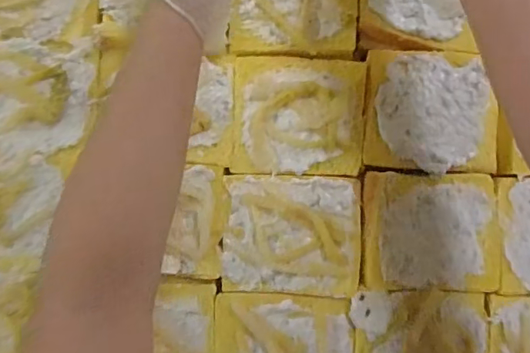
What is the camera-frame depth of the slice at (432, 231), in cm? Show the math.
Edge pixels: (363, 231), (500, 231)
Real span across the view ~ 10.4 cm
Apparent span = 500 - 363 = 137 px
Focal length ~ 500 px
Distance from the camera = focal length * real span / apparent span = 500 * 10.4 / 137 = 38.0 cm
